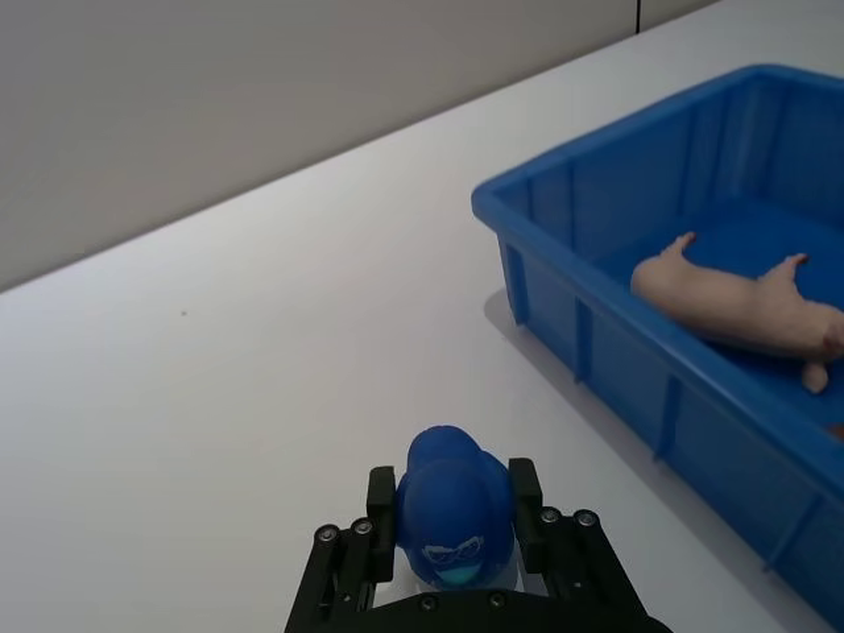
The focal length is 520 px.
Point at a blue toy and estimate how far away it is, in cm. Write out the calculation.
Location: (454, 513)
Endpoints: (397, 507), (514, 507)
Span in pixels = 514 - 397 = 117 px
True span ≈ 3.5 cm
Depth = focal length · true span / span in pixels = 520 · 3.5 / 117 = 15.6 cm
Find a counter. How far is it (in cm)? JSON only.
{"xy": [238, 369], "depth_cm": 27.4}
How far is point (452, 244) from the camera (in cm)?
32.2
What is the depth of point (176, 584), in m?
0.194
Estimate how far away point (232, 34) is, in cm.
38.2
